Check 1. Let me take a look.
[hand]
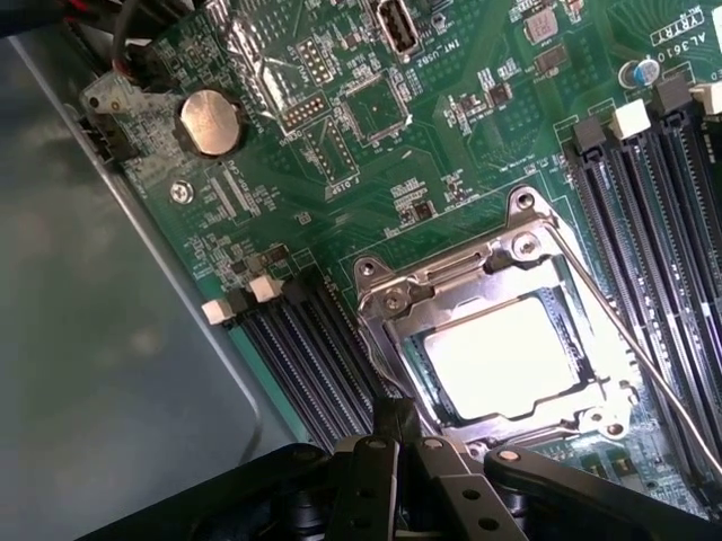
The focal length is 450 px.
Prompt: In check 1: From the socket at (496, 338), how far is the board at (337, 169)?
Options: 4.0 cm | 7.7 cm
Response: 7.7 cm

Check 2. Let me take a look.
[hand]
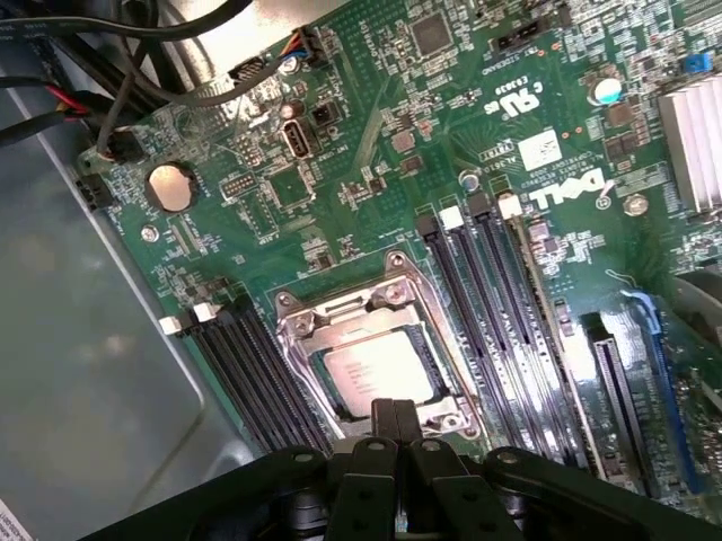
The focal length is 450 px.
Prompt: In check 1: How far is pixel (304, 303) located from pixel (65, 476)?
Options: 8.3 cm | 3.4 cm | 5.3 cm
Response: 8.3 cm

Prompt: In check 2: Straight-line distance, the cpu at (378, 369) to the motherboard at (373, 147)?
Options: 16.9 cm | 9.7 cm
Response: 9.7 cm

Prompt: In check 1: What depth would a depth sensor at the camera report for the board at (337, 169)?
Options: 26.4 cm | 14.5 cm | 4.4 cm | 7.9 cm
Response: 14.5 cm

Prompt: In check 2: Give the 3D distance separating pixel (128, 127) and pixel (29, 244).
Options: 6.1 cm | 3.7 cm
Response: 6.1 cm

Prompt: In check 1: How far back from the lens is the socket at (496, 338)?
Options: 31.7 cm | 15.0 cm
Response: 15.0 cm

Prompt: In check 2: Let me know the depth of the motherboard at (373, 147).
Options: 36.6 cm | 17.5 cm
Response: 17.5 cm

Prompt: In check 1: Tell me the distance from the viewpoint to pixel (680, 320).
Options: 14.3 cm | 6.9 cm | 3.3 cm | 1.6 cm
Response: 14.3 cm

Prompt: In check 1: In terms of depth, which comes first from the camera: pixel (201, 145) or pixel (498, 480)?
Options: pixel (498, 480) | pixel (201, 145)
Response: pixel (498, 480)

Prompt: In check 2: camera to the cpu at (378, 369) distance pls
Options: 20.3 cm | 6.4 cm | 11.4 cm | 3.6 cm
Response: 20.3 cm

